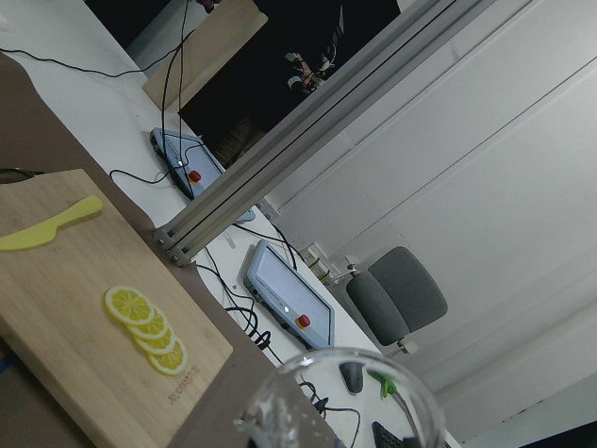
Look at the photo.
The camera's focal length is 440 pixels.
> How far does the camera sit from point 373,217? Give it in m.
2.55
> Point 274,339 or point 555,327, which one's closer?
point 274,339
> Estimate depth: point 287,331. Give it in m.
1.01
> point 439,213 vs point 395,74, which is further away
point 439,213
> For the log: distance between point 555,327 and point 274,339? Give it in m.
1.86
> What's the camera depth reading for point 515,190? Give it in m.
2.37
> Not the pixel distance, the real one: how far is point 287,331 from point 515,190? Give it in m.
1.86
